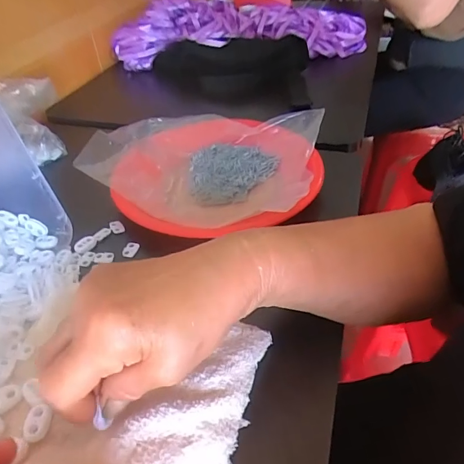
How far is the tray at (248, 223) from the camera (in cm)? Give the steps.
Edges: (116, 207), (324, 169)
Physical size ≈ 23.9 cm
Size in the image = √((324 − 116)² + (207 − 169)²) = 211 px
Focal length ≈ 410 px
Distance = focal length × physical size ÷ size in the image = 410 × 23.9 ÷ 211 = 46.4 cm
